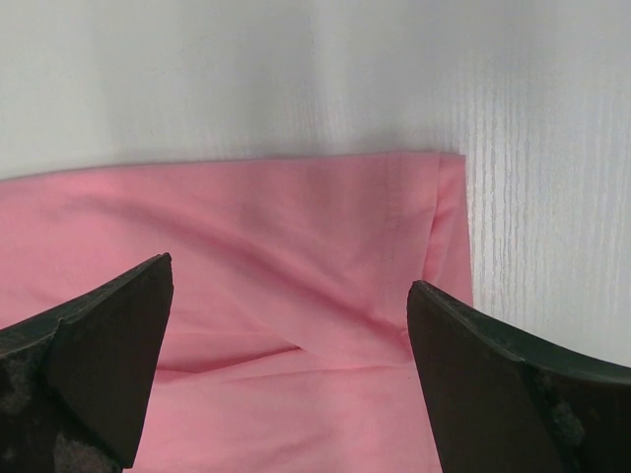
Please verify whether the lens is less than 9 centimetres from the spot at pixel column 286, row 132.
no
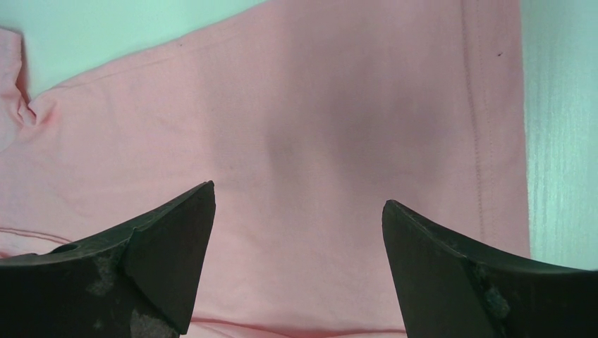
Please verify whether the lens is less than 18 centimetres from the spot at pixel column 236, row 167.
no
